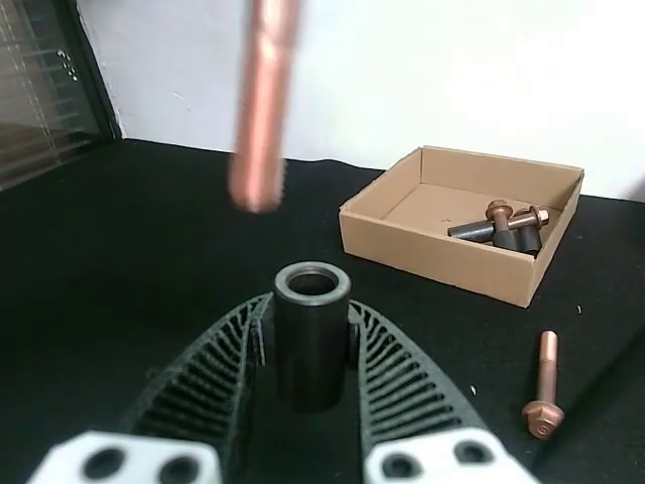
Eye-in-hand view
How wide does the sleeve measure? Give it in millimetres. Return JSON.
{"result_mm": 20}
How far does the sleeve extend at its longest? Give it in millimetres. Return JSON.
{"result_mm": 44}
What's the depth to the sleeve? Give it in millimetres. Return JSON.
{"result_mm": 119}
